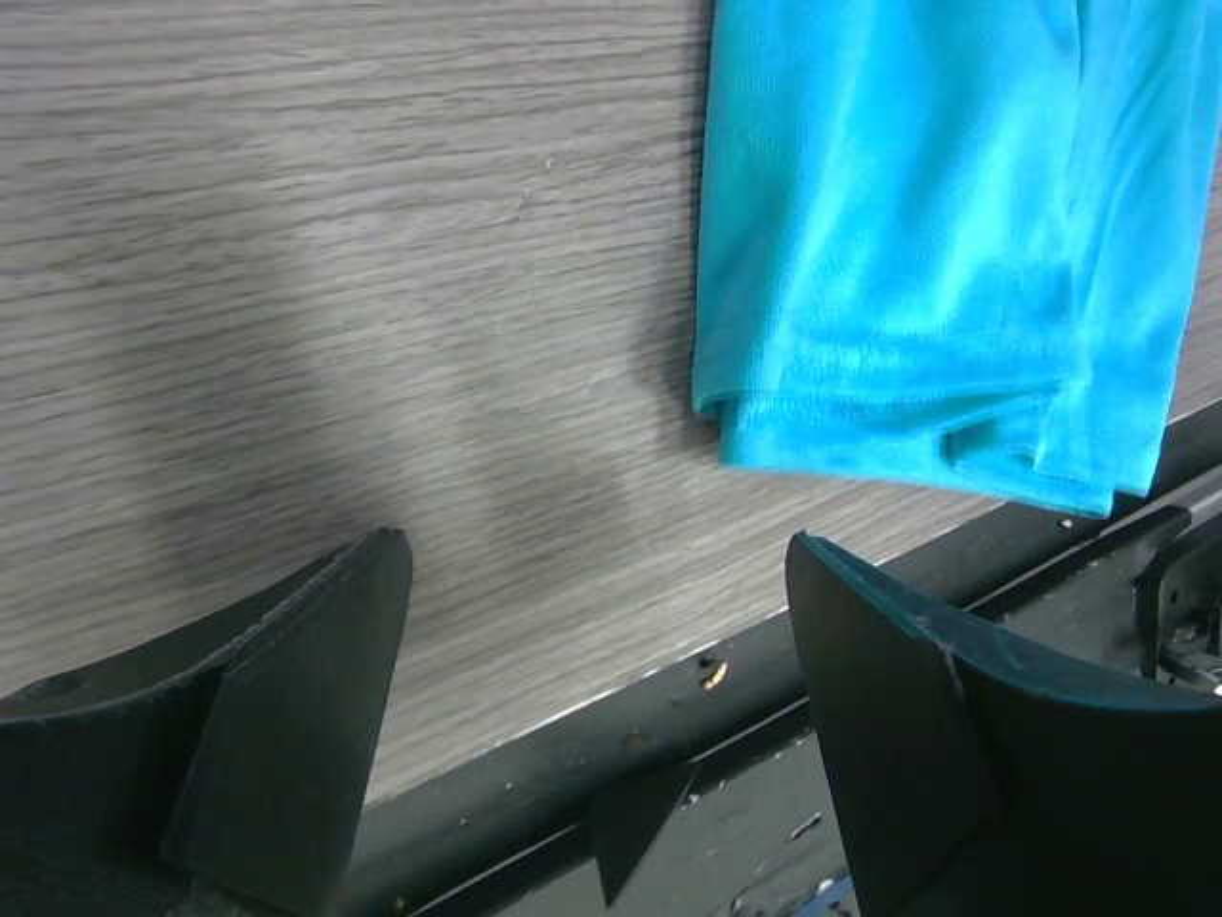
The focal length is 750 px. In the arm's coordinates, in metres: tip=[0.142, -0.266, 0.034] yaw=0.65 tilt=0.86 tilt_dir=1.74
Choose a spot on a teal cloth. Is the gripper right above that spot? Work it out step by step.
Teal cloth: at (957, 190)
Spot straight below the gripper: (547, 530)
Error right in the image ≈ 0.104 m
Error up in the image ≈ 0.081 m
Image right, in the arm's axes = (cos(yaw), sin(yaw)) = (cos(0.65), sin(0.65)) = (0.796, 0.605)
Image up, in the arm's axes = (-sin(yaw), cos(yaw)) = (-0.605, 0.796)
Move = error right · image right + error up · image up = 0.104 · (0.796, 0.605) + 0.081 · (-0.605, 0.796) = (0.034, 0.127) m
New position = tip + move = (0.142, -0.266) + (0.034, 0.127) = (0.176, -0.139) m
Length of the move = √(0.034² + 0.127²) = 0.131 m
Lined up (within 0.02 m)? 0.131 ≥ 0.02, so no
